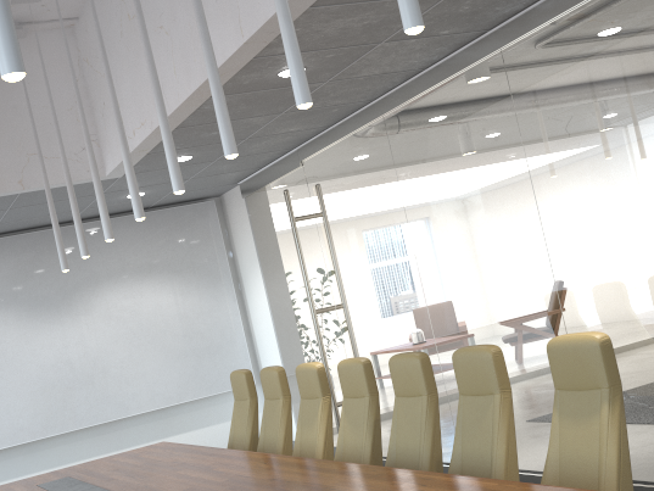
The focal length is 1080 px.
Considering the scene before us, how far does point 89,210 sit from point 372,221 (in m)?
4.07

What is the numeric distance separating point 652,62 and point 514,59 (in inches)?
56.3

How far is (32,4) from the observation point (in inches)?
384

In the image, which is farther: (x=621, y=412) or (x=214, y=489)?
(x=214, y=489)

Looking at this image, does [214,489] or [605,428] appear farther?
[214,489]

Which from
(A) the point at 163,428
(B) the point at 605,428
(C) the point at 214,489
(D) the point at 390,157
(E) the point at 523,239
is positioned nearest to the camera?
(B) the point at 605,428

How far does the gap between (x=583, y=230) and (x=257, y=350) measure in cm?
734

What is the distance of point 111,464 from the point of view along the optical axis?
29.2ft

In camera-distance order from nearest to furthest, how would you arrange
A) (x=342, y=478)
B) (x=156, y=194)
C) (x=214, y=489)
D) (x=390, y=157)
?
(x=342, y=478) → (x=214, y=489) → (x=390, y=157) → (x=156, y=194)

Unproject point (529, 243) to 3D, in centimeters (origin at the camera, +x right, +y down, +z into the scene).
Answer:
(153, -2, 814)

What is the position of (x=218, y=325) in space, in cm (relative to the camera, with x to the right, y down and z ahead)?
(-140, 104, 1396)

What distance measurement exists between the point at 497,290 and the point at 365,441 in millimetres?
2234

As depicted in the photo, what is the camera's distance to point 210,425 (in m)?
14.0

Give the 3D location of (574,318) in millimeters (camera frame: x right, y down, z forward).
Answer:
(1793, 531, 7802)

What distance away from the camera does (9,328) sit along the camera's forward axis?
12.9 m

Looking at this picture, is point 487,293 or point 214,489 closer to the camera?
point 214,489

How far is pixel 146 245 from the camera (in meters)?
13.7

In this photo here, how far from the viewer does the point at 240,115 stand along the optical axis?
9.12m

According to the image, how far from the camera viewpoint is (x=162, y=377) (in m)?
13.6

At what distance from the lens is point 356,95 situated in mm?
9423

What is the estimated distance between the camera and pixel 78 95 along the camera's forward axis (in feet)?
27.1

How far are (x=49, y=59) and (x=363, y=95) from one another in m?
3.23

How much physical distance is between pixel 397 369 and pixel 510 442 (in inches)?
46.6
